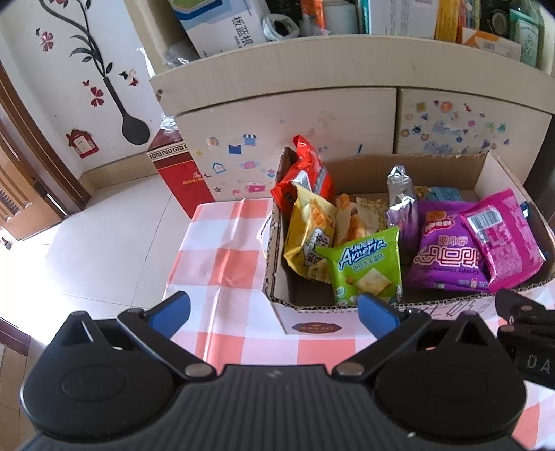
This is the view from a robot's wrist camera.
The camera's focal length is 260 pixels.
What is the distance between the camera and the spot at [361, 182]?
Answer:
Approximately 31.5 cm.
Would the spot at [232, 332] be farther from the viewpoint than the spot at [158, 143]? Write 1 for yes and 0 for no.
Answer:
0
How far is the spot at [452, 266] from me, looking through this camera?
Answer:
Approximately 17.6 cm.
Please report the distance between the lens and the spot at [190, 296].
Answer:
Approximately 28.6 cm.
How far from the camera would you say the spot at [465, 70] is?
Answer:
Approximately 17.7 cm.
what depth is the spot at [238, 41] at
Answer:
Approximately 21.7 cm.
